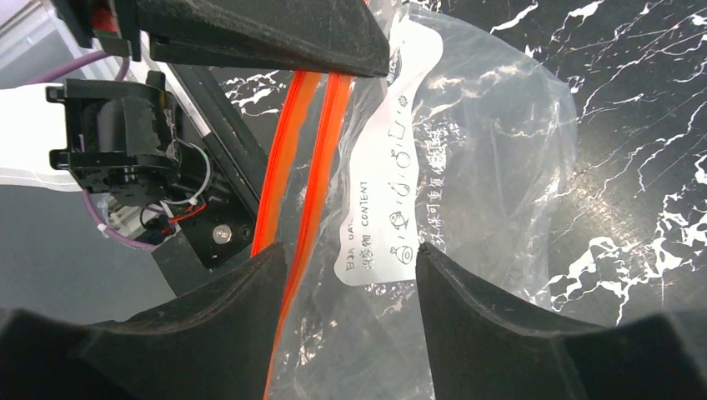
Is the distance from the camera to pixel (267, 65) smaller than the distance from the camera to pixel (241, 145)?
yes
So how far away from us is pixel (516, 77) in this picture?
Its depth is about 35.5 centimetres.
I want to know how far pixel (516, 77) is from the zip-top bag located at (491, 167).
Roughly 9.5 centimetres.
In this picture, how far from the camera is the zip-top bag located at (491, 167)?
34.6 centimetres, roughly.
